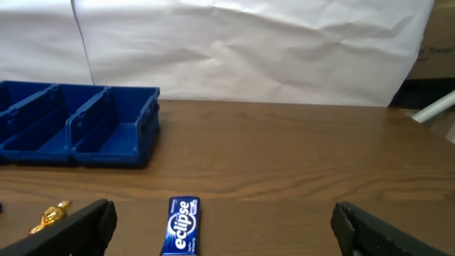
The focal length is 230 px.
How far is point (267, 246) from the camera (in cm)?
26.9
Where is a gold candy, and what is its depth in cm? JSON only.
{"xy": [54, 213], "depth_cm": 27.3}
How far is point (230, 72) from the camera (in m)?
0.58
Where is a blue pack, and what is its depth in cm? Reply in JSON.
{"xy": [180, 244], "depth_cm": 24.1}
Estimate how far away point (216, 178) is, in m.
0.36
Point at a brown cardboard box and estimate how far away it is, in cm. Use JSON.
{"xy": [435, 63], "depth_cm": 68.9}
